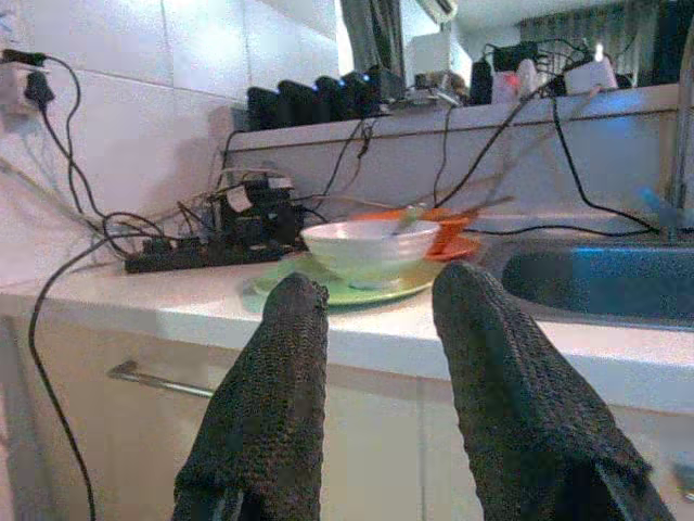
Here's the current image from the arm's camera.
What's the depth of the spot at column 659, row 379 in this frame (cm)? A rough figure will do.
28 cm
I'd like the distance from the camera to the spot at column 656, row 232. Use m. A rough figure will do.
0.69 m
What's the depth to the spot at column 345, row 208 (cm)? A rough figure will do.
92 cm
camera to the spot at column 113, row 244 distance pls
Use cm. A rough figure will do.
78 cm
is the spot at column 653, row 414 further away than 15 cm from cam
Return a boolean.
True
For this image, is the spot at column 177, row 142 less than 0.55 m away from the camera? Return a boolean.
False
